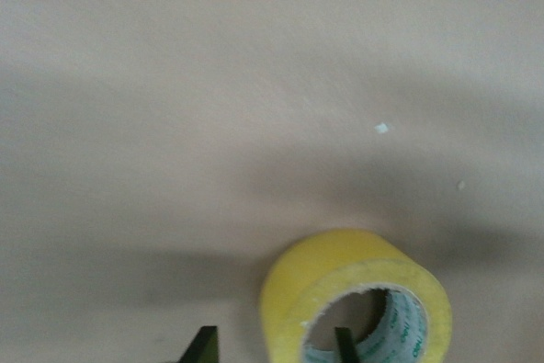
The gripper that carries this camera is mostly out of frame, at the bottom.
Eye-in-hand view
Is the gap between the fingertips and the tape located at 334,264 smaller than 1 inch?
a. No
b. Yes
a
